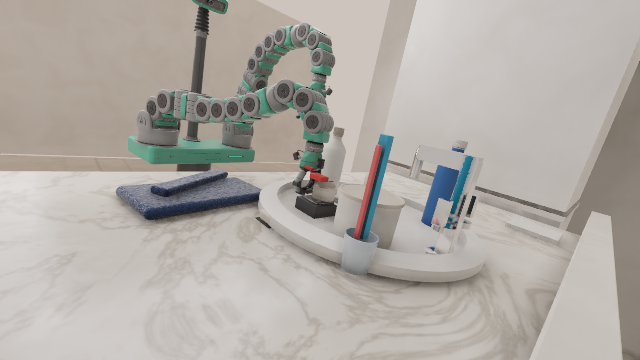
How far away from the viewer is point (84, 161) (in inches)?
135.42

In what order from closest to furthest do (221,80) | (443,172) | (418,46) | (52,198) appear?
(52,198), (443,172), (418,46), (221,80)

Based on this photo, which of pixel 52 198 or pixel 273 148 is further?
pixel 273 148

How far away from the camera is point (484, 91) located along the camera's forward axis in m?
1.51

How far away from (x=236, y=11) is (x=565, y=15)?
4.37m

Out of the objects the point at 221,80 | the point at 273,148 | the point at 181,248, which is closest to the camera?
the point at 181,248

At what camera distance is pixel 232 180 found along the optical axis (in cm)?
90.4

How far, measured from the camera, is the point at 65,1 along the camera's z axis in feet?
10.24

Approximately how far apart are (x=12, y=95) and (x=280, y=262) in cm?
431.9

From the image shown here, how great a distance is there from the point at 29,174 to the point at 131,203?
338 mm

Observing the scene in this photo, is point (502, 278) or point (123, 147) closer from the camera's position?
point (502, 278)

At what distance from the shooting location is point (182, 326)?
35.3 centimetres

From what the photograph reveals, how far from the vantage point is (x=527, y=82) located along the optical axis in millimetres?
1371

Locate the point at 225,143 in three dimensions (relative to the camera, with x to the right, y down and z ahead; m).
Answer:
(-0.524, -0.202, 1.534)

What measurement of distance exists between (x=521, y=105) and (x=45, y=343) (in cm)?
179.0

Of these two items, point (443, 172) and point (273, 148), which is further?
point (273, 148)

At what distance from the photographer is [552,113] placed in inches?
51.37

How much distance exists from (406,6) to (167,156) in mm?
2938

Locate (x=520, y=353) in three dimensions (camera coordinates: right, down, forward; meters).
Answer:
(0.310, 0.268, 0.428)

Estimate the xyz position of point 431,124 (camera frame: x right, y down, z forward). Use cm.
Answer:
(69.3, -34.5, 172.2)

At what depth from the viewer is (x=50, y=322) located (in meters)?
0.32

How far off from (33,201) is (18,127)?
3.90 m

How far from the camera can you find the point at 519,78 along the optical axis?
1.39 meters
